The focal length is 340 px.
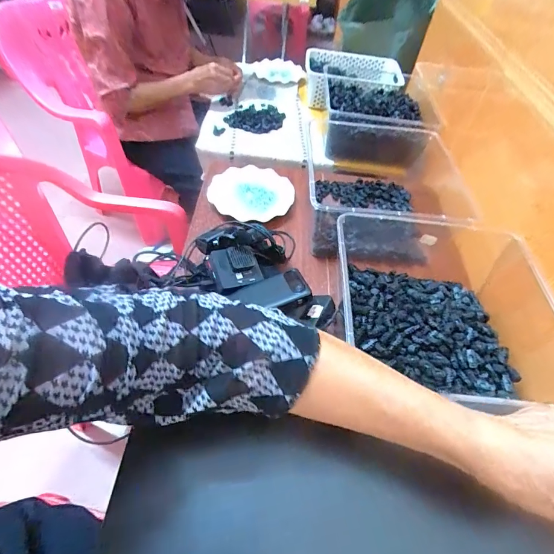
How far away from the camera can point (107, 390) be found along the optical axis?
0.186 metres

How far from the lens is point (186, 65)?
1397mm

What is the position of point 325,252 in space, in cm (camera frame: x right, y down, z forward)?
(9.8, -4.9, 69.1)

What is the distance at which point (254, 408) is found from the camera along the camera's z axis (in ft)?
0.781

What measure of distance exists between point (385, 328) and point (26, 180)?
80.1 centimetres

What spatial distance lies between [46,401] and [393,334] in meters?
0.480

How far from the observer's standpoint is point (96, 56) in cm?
90.3

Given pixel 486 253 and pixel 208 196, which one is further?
pixel 208 196

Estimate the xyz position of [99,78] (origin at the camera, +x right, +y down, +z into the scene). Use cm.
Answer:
(-50.4, -56.4, 96.9)

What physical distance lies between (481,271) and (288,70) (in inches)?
47.24

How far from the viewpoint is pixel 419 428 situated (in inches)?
8.96

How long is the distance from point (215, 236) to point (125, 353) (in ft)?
1.374

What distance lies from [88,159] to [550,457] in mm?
1525

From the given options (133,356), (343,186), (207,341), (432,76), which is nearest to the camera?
(133,356)

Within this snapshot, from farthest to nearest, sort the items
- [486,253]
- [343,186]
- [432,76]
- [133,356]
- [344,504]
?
[432,76] → [343,186] → [486,253] → [344,504] → [133,356]

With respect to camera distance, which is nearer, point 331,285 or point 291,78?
point 331,285

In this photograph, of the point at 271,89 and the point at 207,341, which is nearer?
the point at 207,341

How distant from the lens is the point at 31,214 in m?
0.788

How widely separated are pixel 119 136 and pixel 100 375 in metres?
1.163

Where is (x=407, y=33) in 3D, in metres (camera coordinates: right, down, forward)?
(0.527, -0.983, 1.380)

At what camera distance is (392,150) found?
961 mm

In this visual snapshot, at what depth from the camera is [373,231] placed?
2.393 feet

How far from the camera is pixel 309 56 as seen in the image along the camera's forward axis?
1.277 metres
